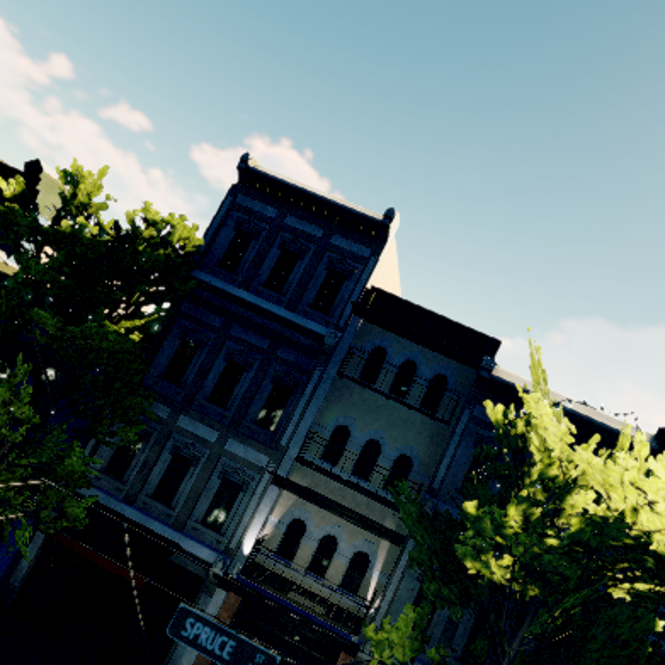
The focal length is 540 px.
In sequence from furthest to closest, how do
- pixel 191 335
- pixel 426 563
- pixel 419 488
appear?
pixel 191 335, pixel 419 488, pixel 426 563

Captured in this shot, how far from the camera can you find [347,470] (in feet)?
50.7

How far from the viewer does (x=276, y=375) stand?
16.5 meters

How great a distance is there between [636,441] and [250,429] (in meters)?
10.3

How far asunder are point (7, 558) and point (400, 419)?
36.7ft

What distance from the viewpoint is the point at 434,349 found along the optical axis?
1569cm

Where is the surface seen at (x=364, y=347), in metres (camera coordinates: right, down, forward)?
(1.01, 0.46, 16.09)

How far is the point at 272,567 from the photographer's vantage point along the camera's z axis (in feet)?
50.1

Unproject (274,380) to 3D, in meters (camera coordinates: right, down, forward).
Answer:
(-1.64, 1.42, 16.51)

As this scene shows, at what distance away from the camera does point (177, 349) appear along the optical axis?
17255 millimetres

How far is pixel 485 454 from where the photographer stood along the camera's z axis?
1064cm

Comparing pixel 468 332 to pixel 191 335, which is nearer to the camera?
pixel 468 332

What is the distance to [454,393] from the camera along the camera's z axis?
46.3 ft

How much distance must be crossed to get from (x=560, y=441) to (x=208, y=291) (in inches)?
457

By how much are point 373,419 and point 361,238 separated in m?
5.43

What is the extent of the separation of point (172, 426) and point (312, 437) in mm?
4093

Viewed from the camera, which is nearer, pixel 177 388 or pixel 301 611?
pixel 301 611

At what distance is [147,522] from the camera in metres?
15.6

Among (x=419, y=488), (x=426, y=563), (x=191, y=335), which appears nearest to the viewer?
(x=426, y=563)

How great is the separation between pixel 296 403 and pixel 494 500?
6094mm

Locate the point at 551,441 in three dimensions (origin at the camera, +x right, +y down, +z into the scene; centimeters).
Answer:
(357, 178, 854)

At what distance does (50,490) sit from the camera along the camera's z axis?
13501 mm
